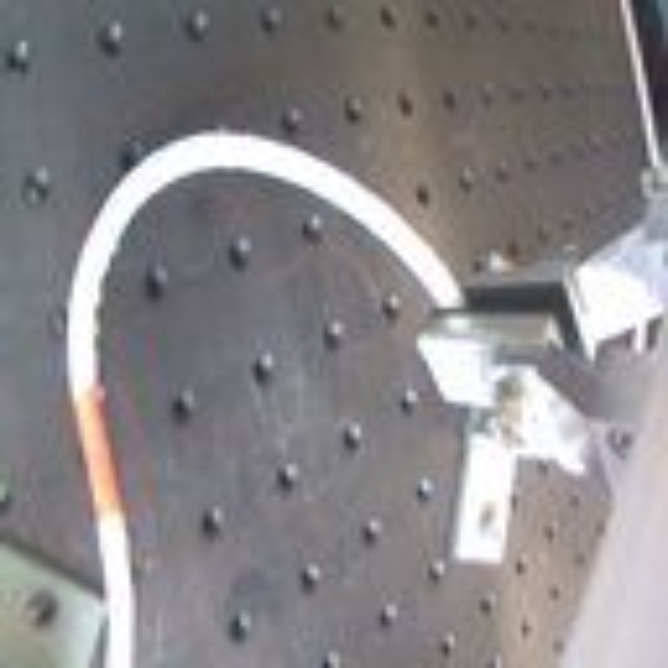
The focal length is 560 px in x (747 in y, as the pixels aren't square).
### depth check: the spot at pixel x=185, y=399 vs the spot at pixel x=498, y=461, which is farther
spot at pixel x=498, y=461

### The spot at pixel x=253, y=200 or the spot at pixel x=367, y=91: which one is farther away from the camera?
spot at pixel x=367, y=91

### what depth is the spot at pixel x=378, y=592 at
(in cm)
17.2

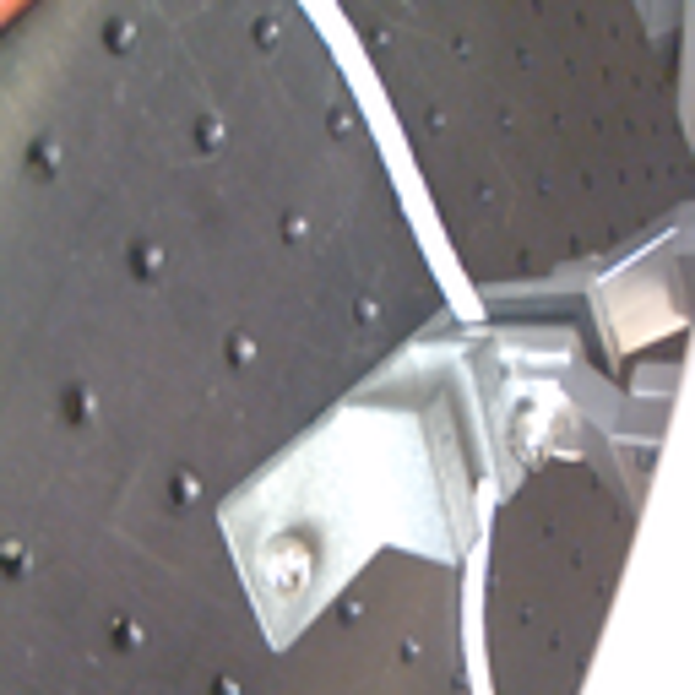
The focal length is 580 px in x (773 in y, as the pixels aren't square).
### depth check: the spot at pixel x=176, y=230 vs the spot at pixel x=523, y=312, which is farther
spot at pixel x=523, y=312

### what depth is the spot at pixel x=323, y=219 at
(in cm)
13.1

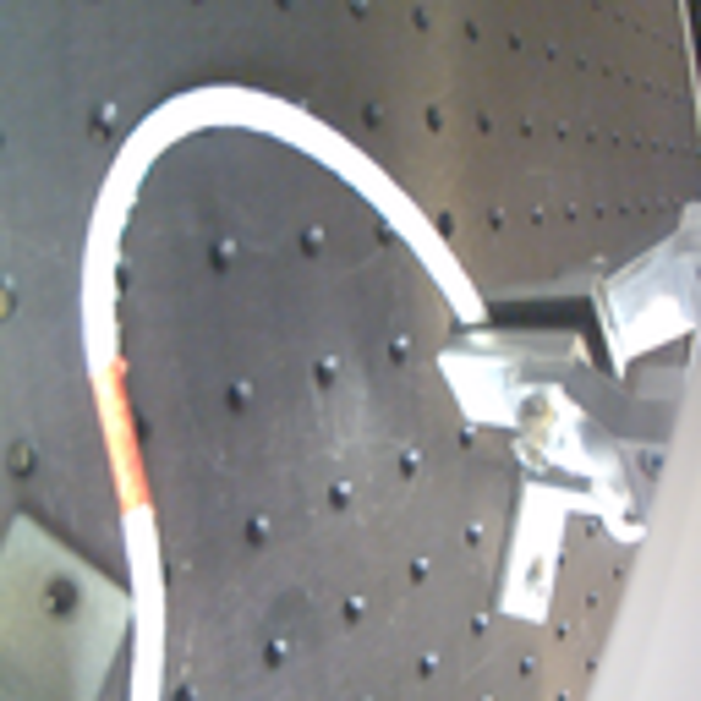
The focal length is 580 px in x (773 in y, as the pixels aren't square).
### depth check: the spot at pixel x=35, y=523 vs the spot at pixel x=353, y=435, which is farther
spot at pixel x=353, y=435

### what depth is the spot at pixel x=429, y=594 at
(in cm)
16.6

